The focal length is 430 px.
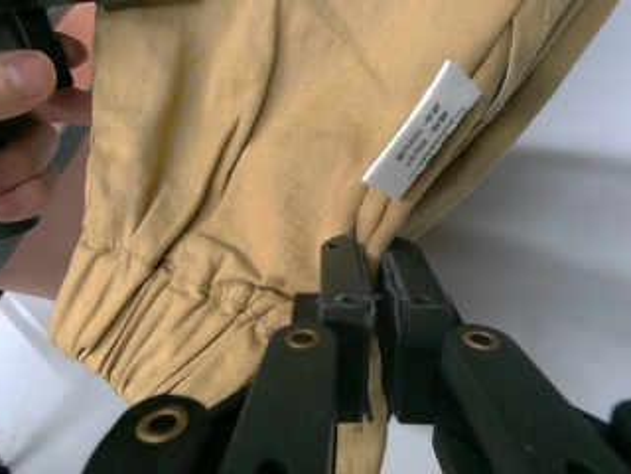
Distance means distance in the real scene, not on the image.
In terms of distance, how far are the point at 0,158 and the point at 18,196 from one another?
18 millimetres

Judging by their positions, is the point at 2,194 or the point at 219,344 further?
the point at 2,194

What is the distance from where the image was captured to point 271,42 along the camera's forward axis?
0.392 ft

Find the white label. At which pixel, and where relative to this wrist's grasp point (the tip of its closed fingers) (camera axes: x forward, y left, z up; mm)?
[422,129], offset (-34, -9, 26)

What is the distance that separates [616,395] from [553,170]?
10.0 cm

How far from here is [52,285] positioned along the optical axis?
1.040 feet

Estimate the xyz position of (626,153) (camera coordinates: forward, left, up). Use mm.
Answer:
(185, -137, 37)

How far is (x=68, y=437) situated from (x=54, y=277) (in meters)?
0.11

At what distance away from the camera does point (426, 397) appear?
3.03 inches

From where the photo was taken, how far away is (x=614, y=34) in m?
0.21

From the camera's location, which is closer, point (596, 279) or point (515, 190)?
point (596, 279)

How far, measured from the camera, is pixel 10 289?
1.003 ft

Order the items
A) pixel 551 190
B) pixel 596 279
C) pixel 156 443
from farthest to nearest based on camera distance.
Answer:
1. pixel 551 190
2. pixel 596 279
3. pixel 156 443

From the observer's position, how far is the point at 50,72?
0.541ft

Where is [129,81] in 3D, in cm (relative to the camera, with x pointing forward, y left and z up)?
(14.2, 6.2, 5.1)

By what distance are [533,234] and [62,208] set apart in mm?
299

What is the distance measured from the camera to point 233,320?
138 millimetres

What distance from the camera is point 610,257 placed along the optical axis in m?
0.17
